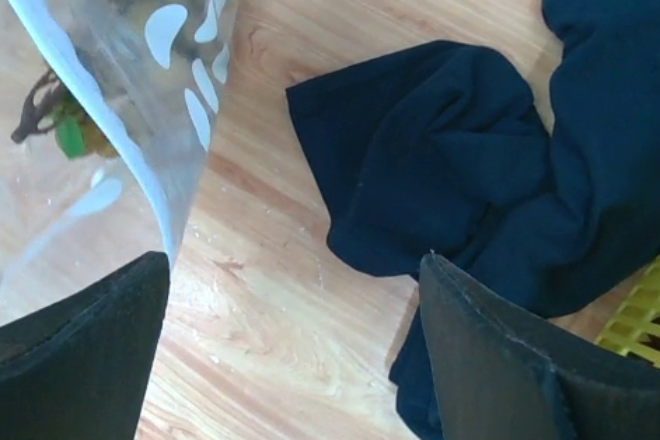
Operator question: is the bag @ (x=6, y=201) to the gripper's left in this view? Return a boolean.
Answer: true
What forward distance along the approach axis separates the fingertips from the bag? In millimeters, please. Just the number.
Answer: 202
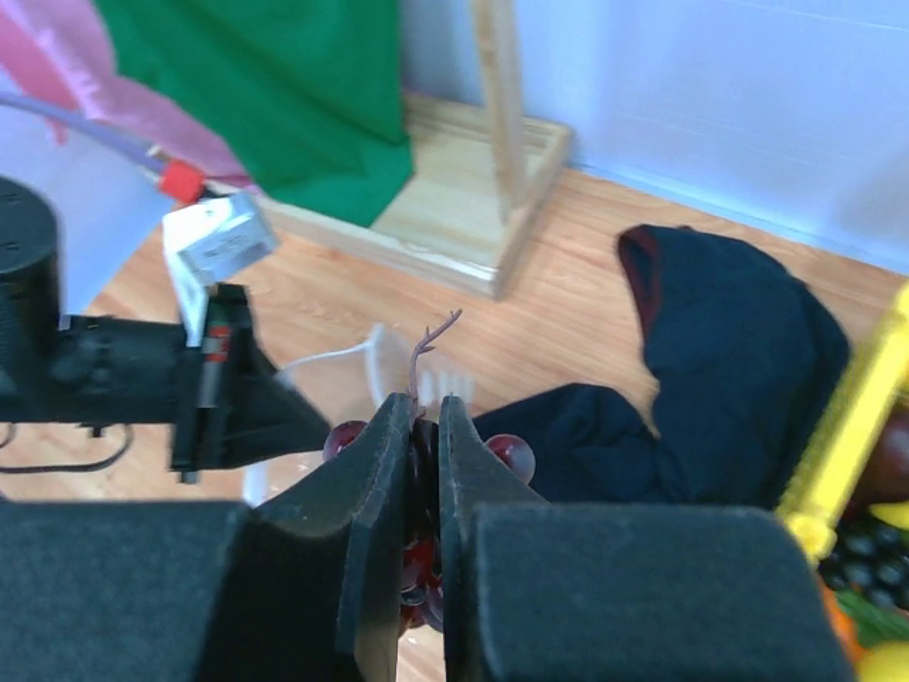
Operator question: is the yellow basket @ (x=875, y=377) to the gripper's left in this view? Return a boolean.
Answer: false
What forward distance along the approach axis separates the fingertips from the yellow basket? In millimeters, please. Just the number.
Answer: 109
